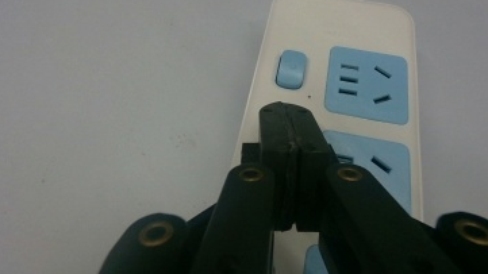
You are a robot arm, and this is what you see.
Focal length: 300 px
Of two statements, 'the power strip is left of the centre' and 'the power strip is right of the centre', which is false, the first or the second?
the first
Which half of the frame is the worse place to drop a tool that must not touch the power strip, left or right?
right
